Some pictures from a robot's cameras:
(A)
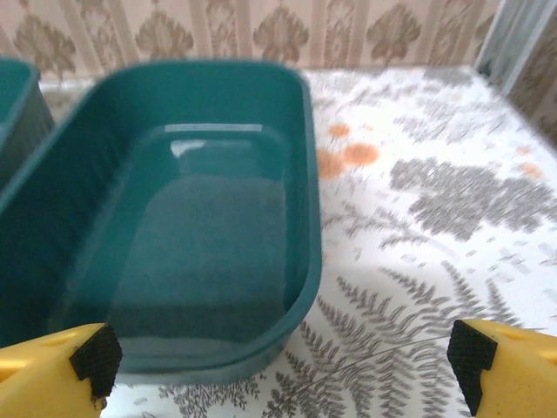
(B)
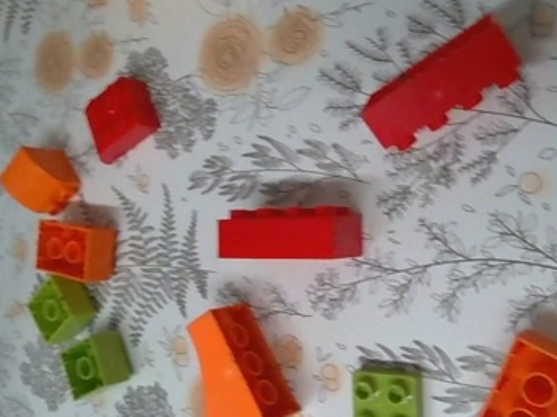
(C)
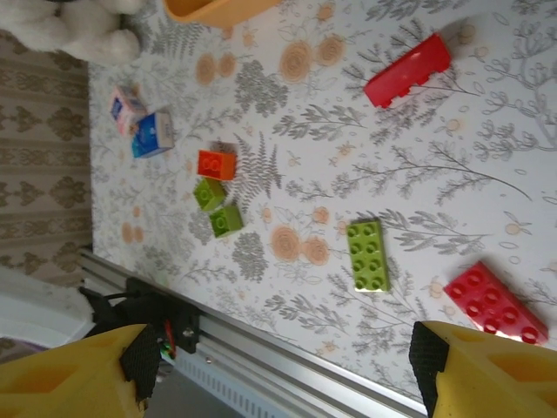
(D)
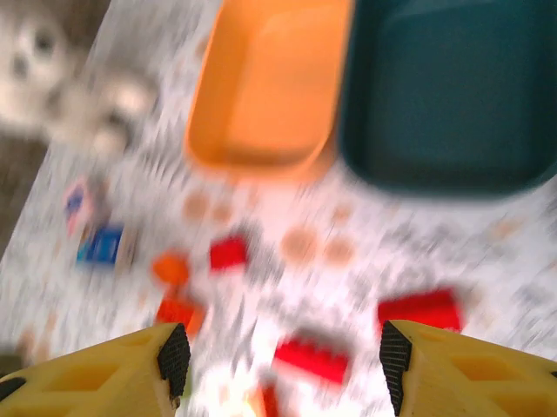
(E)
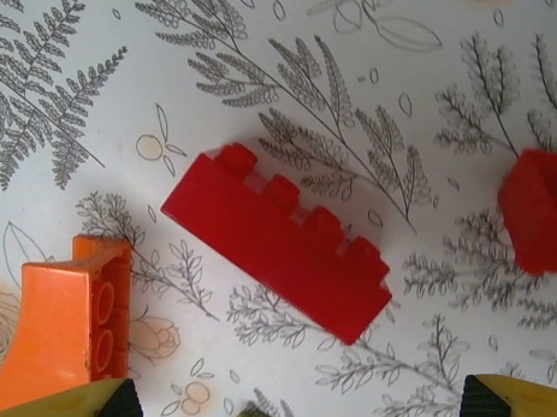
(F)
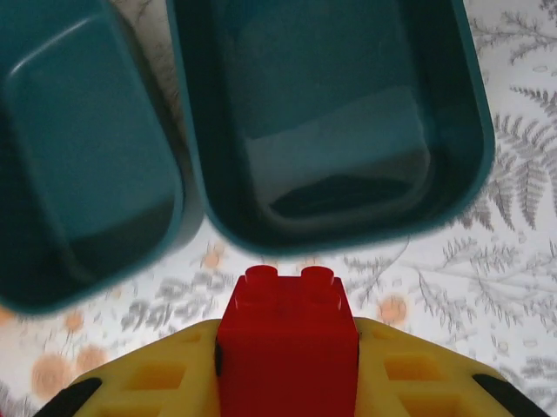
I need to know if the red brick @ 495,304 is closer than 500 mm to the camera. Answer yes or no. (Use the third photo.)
Yes

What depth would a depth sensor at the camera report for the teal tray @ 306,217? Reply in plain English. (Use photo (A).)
Looking through the camera, the teal tray @ 306,217 is about 172 mm away.

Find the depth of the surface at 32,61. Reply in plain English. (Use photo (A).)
The surface at 32,61 has a depth from the camera of 413 mm.

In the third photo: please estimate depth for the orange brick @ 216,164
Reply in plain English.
The camera sees the orange brick @ 216,164 at a depth of 414 mm.

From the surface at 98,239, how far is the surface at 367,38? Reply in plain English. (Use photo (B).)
The distance from the surface at 98,239 to the surface at 367,38 is 194 mm.

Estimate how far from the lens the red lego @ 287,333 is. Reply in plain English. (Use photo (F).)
The camera's distance to the red lego @ 287,333 comes out to 70 mm.

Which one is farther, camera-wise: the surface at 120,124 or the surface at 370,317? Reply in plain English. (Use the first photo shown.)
Of the surface at 120,124 and the surface at 370,317, the camera is farther from the surface at 120,124.

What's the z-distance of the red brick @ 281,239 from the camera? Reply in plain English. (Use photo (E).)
From where the picture was taken, the red brick @ 281,239 is about 122 mm away.

